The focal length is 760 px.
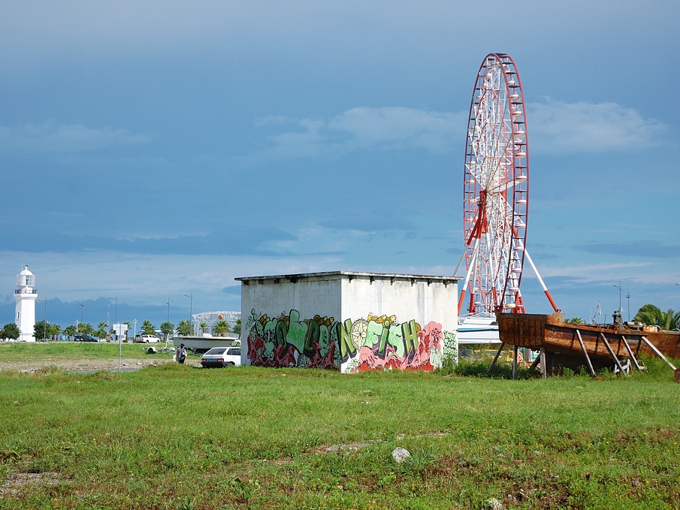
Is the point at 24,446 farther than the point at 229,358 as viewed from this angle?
No

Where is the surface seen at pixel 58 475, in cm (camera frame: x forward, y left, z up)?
(1187, 439, -345)

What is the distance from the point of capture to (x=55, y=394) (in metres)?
23.4

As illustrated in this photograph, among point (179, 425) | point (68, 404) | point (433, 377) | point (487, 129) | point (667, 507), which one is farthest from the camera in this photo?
point (487, 129)

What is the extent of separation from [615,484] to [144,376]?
80.3ft

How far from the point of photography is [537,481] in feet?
35.2

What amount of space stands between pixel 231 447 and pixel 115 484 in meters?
2.80

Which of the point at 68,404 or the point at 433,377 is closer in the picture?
the point at 68,404

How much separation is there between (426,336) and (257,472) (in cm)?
2734

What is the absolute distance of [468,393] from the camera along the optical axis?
22.4m

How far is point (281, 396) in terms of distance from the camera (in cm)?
2123

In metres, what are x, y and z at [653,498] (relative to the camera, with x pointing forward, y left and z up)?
(9.86, -4.08, -3.17)

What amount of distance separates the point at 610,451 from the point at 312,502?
563cm

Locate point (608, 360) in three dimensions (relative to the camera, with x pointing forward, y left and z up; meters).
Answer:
(29.42, -10.45, -4.09)

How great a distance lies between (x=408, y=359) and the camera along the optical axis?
37050mm

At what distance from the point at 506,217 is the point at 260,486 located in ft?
144

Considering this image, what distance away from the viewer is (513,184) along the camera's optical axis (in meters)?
49.6

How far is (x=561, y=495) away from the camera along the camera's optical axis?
1024 cm

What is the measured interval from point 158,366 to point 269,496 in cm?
2949

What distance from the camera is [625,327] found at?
30497mm

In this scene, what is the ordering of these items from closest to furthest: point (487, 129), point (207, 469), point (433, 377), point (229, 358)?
point (207, 469) → point (433, 377) → point (229, 358) → point (487, 129)

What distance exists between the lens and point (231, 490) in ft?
34.5

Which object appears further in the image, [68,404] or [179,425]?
[68,404]
